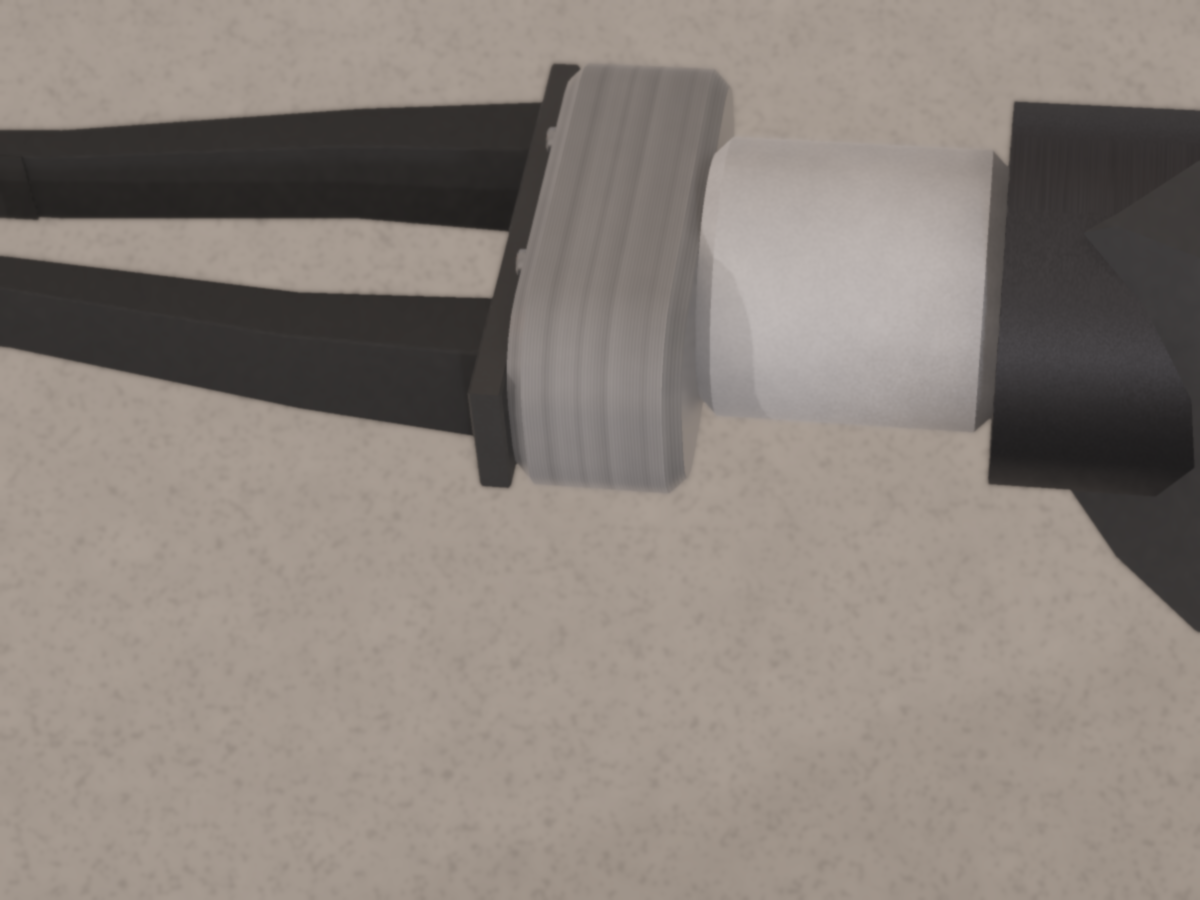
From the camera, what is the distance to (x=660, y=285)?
1.480 feet

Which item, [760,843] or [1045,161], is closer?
[1045,161]

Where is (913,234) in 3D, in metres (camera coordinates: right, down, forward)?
(0.055, -0.038, 0.454)

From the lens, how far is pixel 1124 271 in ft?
1.436

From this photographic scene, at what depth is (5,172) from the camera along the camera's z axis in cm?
51.0

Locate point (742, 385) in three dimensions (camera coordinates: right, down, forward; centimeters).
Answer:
(2.5, -1.2, 46.7)

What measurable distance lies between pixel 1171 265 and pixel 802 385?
0.235 ft

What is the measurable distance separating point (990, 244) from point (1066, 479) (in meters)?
0.045

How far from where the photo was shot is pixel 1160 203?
43.4 cm

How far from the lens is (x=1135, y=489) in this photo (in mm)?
466

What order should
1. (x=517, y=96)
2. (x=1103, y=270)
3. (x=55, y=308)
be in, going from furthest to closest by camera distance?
1. (x=517, y=96)
2. (x=55, y=308)
3. (x=1103, y=270)

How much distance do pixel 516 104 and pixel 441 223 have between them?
2.8 cm

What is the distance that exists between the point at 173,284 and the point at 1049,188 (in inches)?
6.24

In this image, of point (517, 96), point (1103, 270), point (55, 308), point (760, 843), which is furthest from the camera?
point (517, 96)

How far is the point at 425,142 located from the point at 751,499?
1.408 m

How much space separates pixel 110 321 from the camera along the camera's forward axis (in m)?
0.477

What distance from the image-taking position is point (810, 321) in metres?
0.457

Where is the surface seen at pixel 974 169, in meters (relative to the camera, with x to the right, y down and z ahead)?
(0.066, -0.050, 0.462)

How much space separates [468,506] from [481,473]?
1.433m

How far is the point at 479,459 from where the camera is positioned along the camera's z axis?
46.1 cm

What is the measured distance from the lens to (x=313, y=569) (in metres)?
1.864
